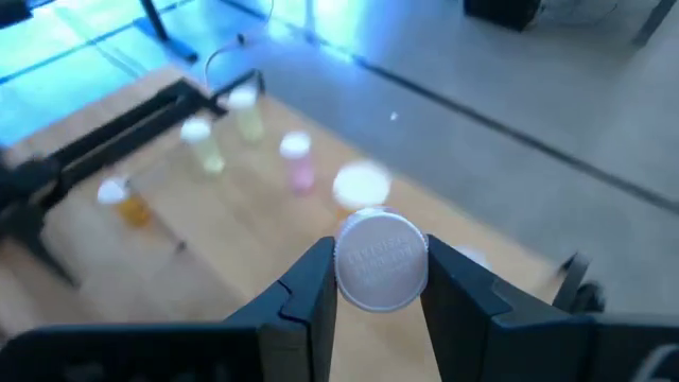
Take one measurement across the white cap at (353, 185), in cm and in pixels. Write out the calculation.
Actual size ≈ 4.5 cm
Edge pixels: (333, 185), (389, 185)
Size in the image = 389 − 333 = 56 px
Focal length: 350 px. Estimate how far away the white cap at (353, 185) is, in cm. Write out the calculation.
Depth = focal length × actual size / size in the image = 350 × 4.5 / 56 = 28.1 cm
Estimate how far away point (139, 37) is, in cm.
237.6
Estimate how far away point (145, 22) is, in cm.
246.7
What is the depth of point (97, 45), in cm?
226.6
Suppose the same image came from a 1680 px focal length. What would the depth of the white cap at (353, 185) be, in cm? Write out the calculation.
Depth = focal length × actual size / size in the image = 1680 × 4.5 / 56 = 135.0 cm
